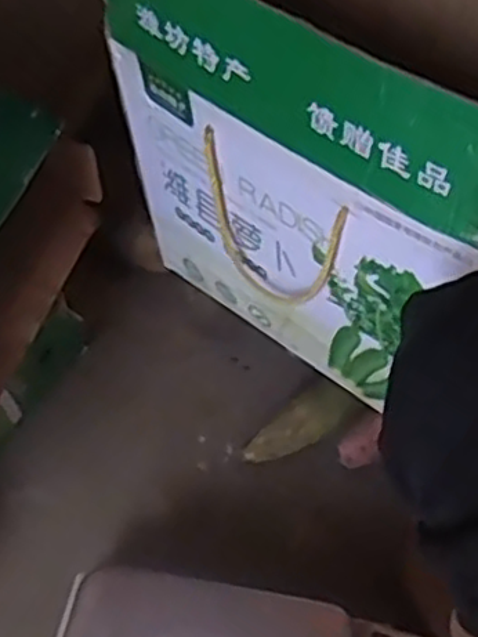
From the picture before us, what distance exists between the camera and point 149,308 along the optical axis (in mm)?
945

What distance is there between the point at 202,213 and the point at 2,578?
384mm

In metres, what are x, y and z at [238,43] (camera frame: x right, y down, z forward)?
(0.002, -0.173, 0.579)

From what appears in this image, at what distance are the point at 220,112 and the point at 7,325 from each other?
0.289 metres

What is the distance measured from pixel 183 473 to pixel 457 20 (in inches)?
18.79

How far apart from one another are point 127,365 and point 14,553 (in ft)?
0.711

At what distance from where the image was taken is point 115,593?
2.272 ft

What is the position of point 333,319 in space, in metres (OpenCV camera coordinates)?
(0.077, 0.003, 0.697)

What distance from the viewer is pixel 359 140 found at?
0.552m

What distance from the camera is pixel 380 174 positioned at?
1.821 feet

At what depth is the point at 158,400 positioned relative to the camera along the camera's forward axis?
2.944ft

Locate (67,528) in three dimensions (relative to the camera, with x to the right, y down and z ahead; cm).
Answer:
(-16.2, 20.2, 83.5)

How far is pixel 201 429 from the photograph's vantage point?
2.868 ft

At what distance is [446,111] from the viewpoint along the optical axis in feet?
1.629

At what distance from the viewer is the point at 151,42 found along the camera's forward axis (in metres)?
0.654

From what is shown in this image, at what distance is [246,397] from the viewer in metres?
0.884
